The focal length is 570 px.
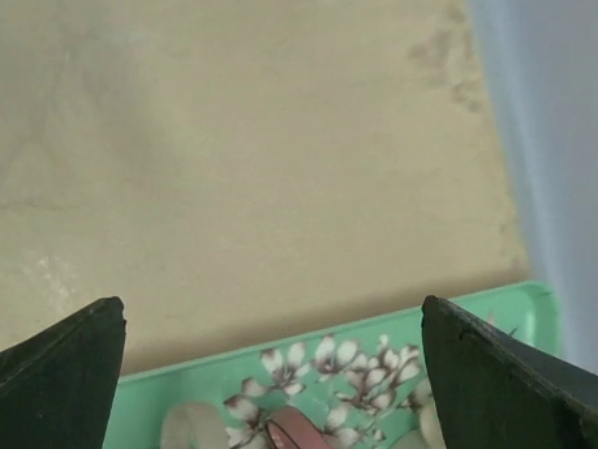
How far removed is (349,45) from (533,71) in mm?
156

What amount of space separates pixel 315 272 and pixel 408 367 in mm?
114

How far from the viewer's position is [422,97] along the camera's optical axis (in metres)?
0.395

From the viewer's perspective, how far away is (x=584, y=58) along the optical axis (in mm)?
390

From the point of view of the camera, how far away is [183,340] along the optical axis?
13.11 inches

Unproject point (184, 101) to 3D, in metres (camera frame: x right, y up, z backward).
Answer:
(-0.064, 0.068, -0.313)

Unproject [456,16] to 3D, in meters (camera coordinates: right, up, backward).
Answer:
(0.109, 0.144, -0.400)

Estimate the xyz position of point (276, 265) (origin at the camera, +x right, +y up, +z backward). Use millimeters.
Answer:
(-14, -26, -357)

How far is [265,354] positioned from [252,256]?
6.4 centimetres

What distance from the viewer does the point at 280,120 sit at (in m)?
0.344

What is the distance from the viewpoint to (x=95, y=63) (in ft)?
0.943

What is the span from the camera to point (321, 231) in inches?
14.58

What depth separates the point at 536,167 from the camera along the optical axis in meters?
0.459

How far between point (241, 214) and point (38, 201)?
4.48 inches

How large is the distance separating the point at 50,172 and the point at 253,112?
0.119 metres

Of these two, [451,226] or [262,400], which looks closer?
[262,400]

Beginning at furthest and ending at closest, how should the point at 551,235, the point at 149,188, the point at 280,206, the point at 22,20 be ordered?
the point at 551,235
the point at 280,206
the point at 149,188
the point at 22,20

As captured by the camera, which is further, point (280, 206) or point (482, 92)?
point (482, 92)

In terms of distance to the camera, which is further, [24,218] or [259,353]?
[259,353]

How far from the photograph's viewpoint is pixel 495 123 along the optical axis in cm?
43.4

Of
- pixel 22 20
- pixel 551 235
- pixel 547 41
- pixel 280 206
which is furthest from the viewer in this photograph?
pixel 551 235

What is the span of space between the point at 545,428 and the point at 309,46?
0.976ft

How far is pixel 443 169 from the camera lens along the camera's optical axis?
1.360 ft
